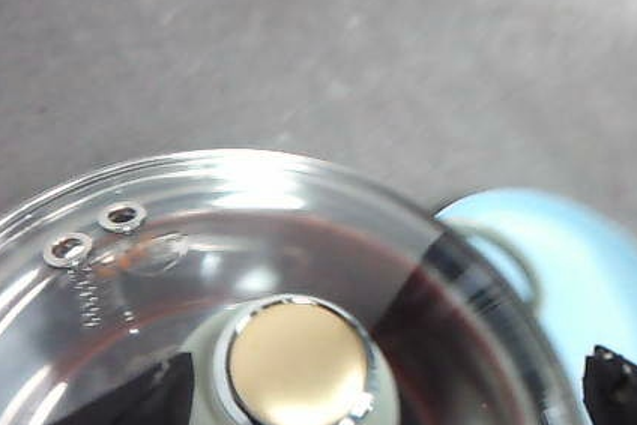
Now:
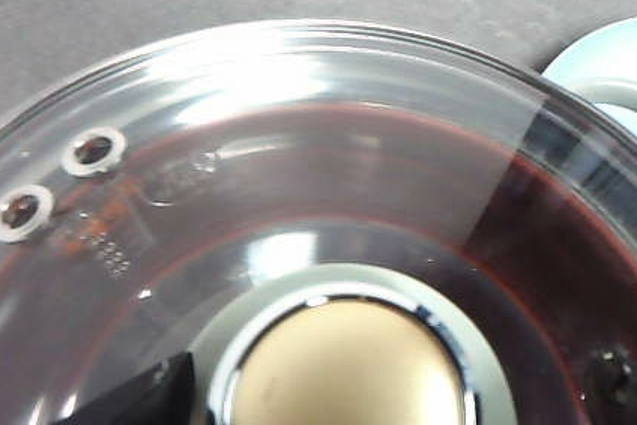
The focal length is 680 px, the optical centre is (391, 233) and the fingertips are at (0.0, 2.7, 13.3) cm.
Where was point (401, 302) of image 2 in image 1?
[336, 314]
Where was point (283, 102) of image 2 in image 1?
[250, 208]
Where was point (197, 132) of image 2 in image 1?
[190, 218]
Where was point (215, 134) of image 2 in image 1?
[201, 222]
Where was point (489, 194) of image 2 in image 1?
[393, 296]
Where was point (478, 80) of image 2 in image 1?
[395, 213]
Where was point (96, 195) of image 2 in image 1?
[116, 247]
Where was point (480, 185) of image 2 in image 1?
[387, 289]
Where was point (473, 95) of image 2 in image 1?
[391, 223]
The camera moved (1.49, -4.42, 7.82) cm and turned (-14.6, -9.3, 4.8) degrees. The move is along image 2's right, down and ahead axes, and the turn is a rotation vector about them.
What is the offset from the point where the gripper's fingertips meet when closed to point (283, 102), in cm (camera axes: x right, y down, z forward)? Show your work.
Same point in image 1: (250, 208)
Lens distortion: small
With the camera's turn undone = (250, 208) rotated by (14.6, 9.3, -4.8) degrees = (350, 39)
Parallax in x = 350 - 283 = 67 px
Pixels from centre = 350 - 391 = -41 px
Depth = (focal length * move right - pixels from centre * move ahead) / parallax = (680 * 1.49 - (-41) * 7.82) / 67 = (1013.2 - (-320.62)) / 67 = 1333.82 / 67 = 19.9 cm
Right of the camera = (x - centre x) * depth / focal length = (283 - 391) * 19.9 / 680 = -3.2 cm
Down from the camera = (y - centre y) * depth / focal length = (102 - 233) * 19.9 / 680 = -3.8 cm
From the fingertips = (right, down, depth) - fingertips = (-3.2, -3.8, 19.9) - (0.0, 2.7, 13.3) = (-3.2, -6.5, 6.6) cm
Would the fingertips close on that exact spot? no
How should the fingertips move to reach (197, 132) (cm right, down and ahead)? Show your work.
Same point in image 1: (190, 218)
Lens distortion: small
With the camera's turn undone = (190, 218) rotated by (14.6, 9.3, -4.8) degrees = (293, 56)
Parallax in x = 293 - 197 = 96 px
Pixels from centre = 293 - 391 = -98 px
Depth = (focal length * move right - pixels from centre * move ahead) / parallax = (680 * 1.49 - (-98) * 7.82) / 96 = (1013.2 - (-766.36)) / 96 = 1779.56 / 96 = 18.5 cm
Right of the camera = (x - centre x) * depth / focal length = (197 - 391) * 18.5 / 680 = -5.3 cm
Down from the camera = (y - centre y) * depth / focal length = (132 - 233) * 18.5 / 680 = -2.7 cm
From the fingertips = (right, down, depth) - fingertips = (-5.3, -2.7, 18.5) - (0.0, 2.7, 13.3) = (-5.3, -5.4, 5.2) cm
Would the fingertips close on that exact spot? no
